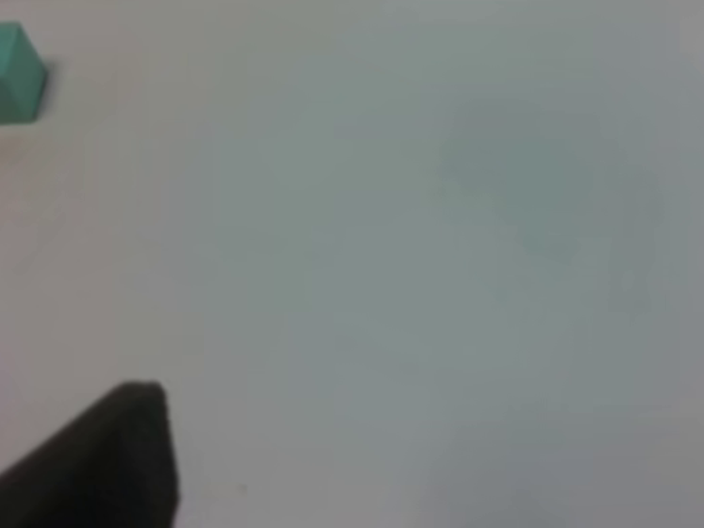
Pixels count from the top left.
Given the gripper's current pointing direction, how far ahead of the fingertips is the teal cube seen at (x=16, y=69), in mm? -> about 342 millimeters
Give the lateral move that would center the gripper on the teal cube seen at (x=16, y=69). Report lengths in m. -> left 0.208 meters
